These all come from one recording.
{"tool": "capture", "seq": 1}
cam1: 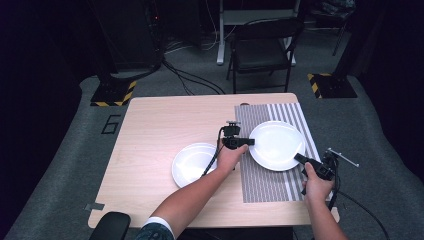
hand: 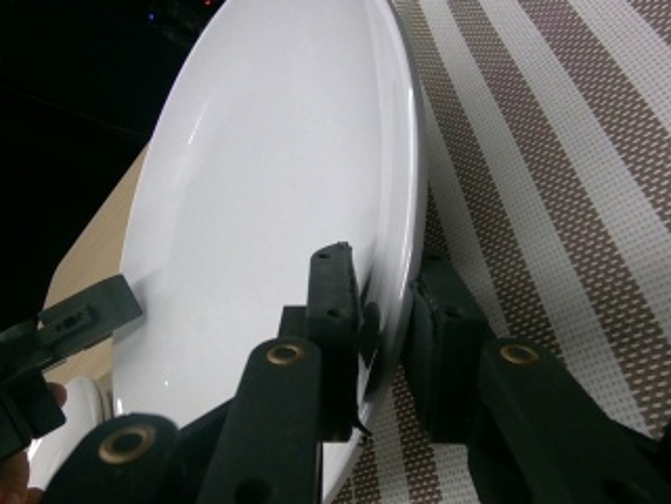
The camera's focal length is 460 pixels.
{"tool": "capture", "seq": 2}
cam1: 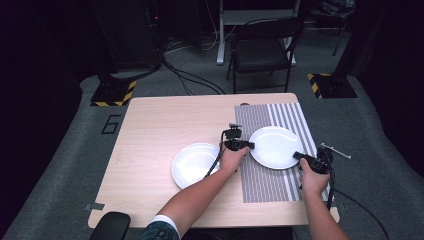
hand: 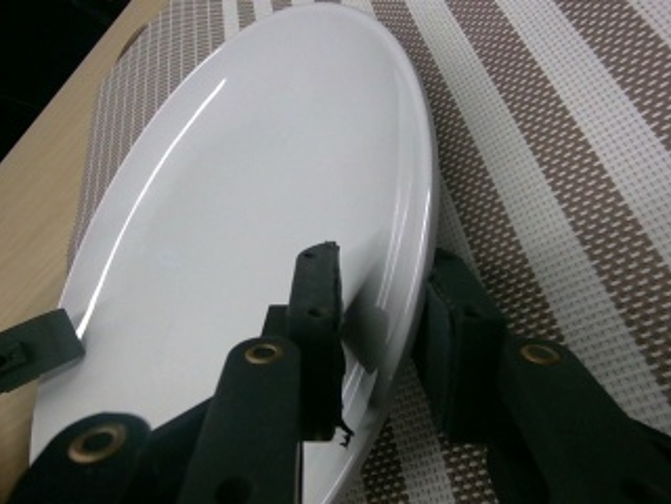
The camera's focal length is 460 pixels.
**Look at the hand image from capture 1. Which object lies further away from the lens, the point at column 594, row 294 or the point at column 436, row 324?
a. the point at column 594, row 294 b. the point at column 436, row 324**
a

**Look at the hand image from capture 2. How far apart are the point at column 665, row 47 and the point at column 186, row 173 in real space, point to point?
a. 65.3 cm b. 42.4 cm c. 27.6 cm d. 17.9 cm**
d

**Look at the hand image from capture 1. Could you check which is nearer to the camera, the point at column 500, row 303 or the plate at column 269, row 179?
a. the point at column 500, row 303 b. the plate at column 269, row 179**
a

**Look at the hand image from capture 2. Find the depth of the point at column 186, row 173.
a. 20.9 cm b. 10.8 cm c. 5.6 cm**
a

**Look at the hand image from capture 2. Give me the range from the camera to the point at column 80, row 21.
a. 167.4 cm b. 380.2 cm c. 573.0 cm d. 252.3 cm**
a

